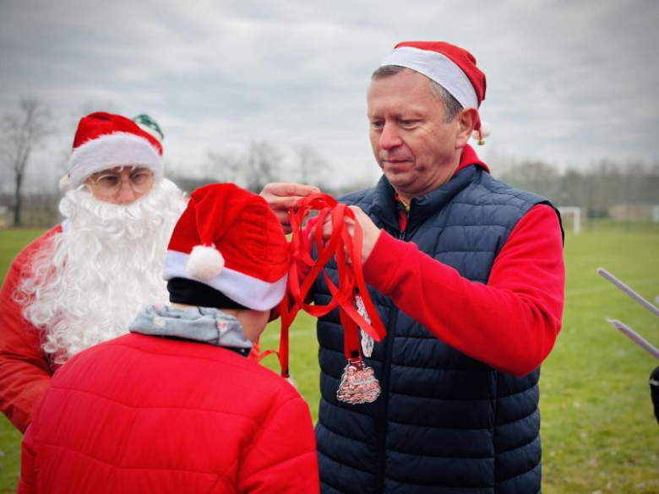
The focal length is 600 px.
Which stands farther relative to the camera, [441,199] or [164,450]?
[441,199]

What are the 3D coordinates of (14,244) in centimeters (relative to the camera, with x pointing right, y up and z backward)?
(-1718, 14, -3284)

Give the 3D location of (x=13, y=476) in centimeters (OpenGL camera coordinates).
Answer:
(-283, -206, -539)

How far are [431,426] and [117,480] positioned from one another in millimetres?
1097

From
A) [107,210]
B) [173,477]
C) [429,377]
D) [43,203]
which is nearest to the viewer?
[173,477]

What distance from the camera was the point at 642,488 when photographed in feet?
17.0

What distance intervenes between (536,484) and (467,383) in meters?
0.53

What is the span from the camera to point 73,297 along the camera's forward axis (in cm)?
313

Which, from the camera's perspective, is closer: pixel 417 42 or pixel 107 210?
pixel 417 42

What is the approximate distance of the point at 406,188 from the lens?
2.30m

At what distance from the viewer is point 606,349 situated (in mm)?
10367

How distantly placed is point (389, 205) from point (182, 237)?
964mm

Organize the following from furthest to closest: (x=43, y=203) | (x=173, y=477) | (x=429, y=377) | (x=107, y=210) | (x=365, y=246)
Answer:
1. (x=43, y=203)
2. (x=107, y=210)
3. (x=429, y=377)
4. (x=365, y=246)
5. (x=173, y=477)

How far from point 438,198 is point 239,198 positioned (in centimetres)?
89

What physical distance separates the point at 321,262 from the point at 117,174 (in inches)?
85.7

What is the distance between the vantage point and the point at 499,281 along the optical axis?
1.94 meters

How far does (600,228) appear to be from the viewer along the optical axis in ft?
190

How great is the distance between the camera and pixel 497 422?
213 centimetres

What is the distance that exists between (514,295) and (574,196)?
71.6 meters

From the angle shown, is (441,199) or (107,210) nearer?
(441,199)

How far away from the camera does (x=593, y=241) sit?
128 ft

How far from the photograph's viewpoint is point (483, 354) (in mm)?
1752

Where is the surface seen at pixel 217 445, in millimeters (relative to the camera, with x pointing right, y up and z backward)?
(-270, -480, -1453)
